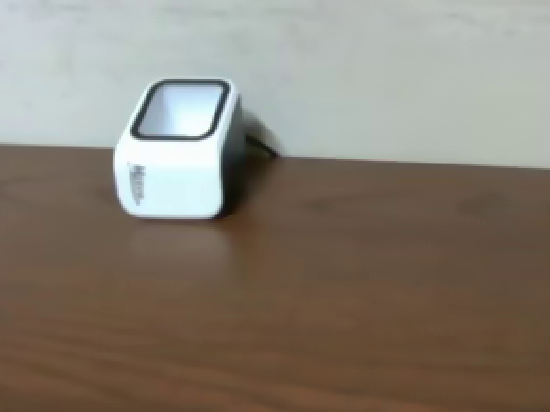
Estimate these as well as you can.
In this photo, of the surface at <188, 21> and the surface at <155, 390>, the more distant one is the surface at <188, 21>.
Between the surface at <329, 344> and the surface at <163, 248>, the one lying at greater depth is the surface at <163, 248>.
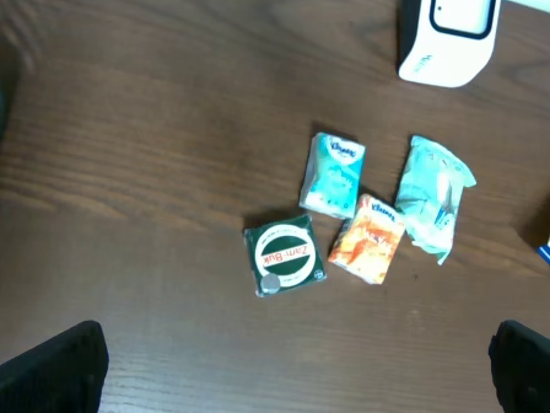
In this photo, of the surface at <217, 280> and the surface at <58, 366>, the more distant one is the surface at <217, 280>.
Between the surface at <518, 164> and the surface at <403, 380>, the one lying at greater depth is the surface at <518, 164>.
